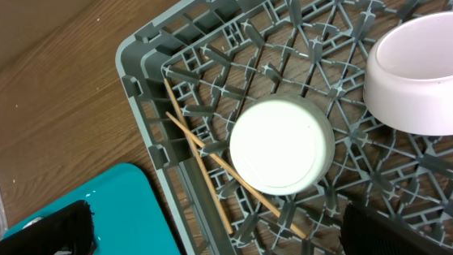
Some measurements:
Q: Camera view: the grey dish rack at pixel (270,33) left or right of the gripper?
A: Right.
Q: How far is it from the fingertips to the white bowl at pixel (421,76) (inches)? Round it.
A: 8 in.
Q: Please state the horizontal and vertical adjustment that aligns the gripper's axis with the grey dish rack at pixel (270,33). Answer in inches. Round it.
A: 3 in right and 1 in up.
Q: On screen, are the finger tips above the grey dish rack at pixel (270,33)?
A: No.
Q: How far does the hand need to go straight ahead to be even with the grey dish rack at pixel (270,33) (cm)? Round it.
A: 30 cm.
